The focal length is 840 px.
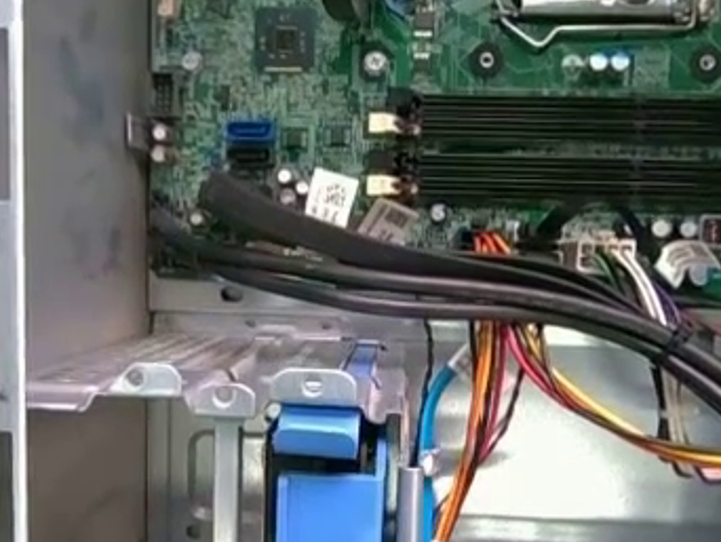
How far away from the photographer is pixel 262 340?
0.292 metres

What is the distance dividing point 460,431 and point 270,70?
153 mm

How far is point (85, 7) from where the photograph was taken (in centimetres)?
25.3

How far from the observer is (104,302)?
0.895ft

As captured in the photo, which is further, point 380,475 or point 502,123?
point 502,123

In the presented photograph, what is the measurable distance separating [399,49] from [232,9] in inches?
2.43

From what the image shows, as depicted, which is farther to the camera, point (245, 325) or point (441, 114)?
point (245, 325)

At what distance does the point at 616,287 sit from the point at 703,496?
4.30 inches

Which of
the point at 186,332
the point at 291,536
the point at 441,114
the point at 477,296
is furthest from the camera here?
the point at 186,332

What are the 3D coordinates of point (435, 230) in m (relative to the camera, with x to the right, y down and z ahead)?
(0.026, -0.014, 0.301)

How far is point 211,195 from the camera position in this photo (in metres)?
0.248

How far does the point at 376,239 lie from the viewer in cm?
23.5

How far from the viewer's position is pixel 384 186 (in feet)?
0.938

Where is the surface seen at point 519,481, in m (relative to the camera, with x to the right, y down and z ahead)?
(0.062, 0.082, 0.321)

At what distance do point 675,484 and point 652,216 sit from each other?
0.343 ft

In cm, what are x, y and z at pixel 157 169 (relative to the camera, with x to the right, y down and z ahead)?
(-7.5, -3.7, 30.6)

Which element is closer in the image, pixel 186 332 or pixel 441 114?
pixel 441 114

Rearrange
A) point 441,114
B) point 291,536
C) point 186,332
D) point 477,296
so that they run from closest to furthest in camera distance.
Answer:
1. point 291,536
2. point 477,296
3. point 441,114
4. point 186,332

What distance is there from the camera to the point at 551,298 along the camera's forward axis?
23.8 cm

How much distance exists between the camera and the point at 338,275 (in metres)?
0.235

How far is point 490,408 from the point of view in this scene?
25.3cm

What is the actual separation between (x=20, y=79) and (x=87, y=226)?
0.105 m

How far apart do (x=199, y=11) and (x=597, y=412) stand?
0.196 meters
